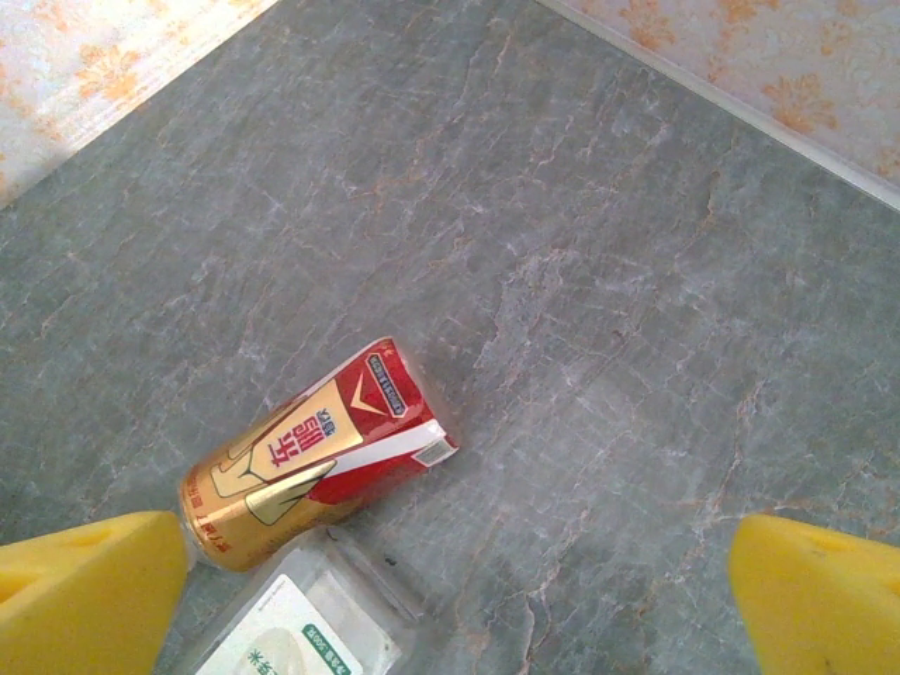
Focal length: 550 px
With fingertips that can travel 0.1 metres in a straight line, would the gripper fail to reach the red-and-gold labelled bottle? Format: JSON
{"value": true}
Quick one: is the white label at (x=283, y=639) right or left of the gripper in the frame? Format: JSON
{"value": "left"}
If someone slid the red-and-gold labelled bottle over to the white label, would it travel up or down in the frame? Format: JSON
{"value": "down"}
